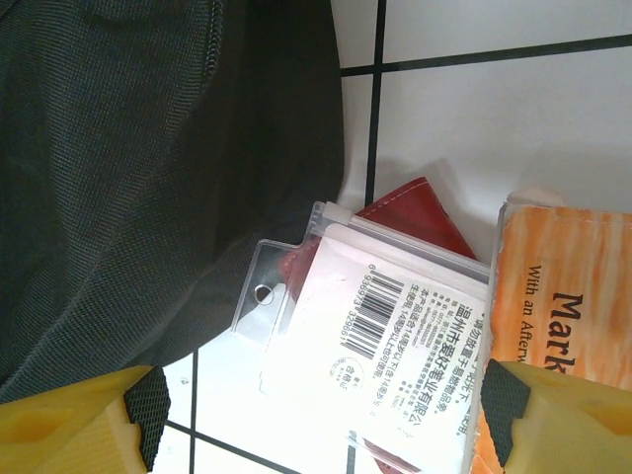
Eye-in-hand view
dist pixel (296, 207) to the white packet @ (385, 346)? 7.0 cm
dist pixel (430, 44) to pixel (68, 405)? 17.3 cm
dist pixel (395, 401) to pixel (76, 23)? 17.8 cm
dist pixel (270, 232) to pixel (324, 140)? 4.8 cm
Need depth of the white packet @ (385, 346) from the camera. 15.3 cm
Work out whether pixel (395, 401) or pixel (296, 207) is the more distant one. pixel (296, 207)
